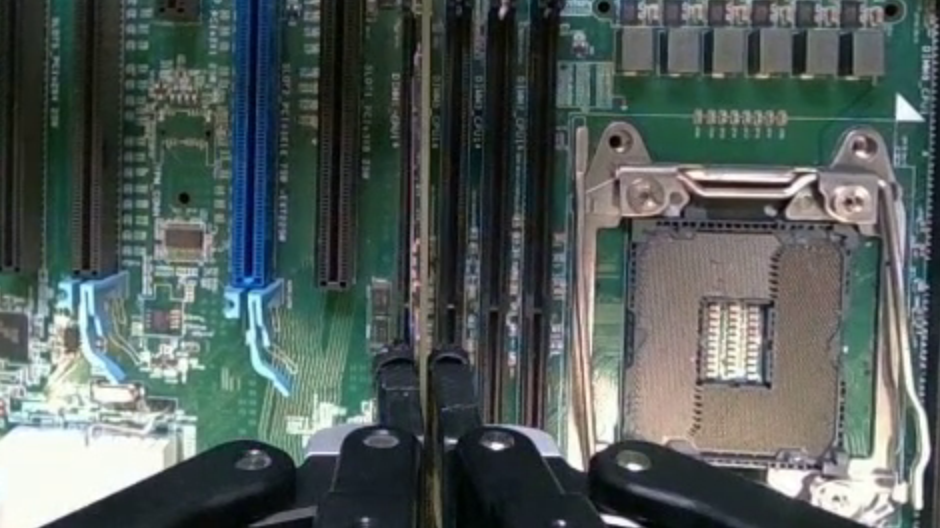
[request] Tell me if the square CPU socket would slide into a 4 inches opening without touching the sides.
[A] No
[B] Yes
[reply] B
